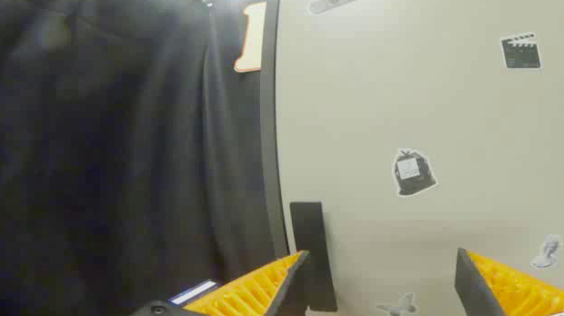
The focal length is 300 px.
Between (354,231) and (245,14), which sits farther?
(245,14)

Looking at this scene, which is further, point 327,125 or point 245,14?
point 245,14

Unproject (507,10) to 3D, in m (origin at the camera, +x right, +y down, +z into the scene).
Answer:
(0.214, -0.177, 0.202)

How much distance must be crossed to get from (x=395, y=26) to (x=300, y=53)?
9.9 cm

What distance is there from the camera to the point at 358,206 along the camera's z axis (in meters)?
0.270

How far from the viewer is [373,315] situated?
0.274 meters

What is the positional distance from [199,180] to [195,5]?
69.8 centimetres

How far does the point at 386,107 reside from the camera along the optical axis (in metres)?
0.256

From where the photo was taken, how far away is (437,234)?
246 mm

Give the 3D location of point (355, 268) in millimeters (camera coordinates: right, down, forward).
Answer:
(65, 128, 276)

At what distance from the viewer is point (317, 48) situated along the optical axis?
27.8 cm

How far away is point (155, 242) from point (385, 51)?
2.852ft

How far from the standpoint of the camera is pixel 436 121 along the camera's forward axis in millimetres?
240

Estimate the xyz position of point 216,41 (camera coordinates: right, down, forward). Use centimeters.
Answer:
(-27.0, -46.8, 100.9)

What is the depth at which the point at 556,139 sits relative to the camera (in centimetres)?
19.6

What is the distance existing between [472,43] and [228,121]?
0.808 meters

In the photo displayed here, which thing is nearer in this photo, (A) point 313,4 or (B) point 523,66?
(B) point 523,66

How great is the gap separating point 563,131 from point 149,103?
0.952m

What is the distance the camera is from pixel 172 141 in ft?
3.025

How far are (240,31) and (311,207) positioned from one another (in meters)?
0.930

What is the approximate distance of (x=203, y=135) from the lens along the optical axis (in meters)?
0.998
